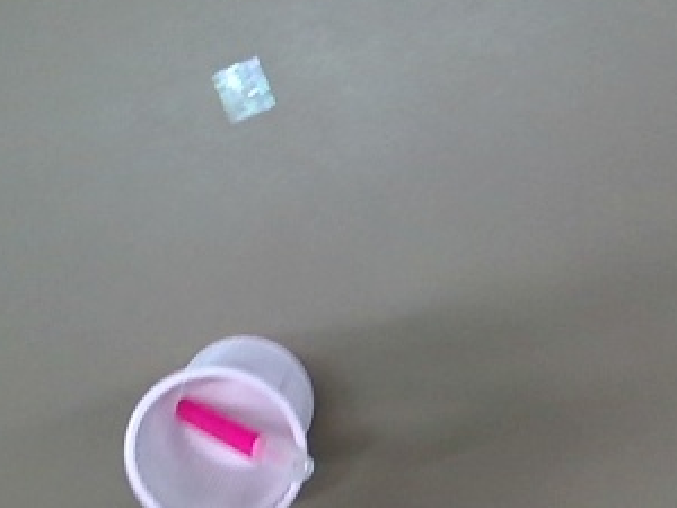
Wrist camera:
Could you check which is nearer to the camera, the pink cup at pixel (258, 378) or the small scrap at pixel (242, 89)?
the pink cup

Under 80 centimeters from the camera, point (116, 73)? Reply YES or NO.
YES

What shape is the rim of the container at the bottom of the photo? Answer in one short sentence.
The rim is round.

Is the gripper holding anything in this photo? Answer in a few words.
No, nothing visible

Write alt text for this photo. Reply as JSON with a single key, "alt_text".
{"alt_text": "A pale pink cup with a bright pink stick inside it, and a small shiny square piece lying apart on a plain grey surface."}

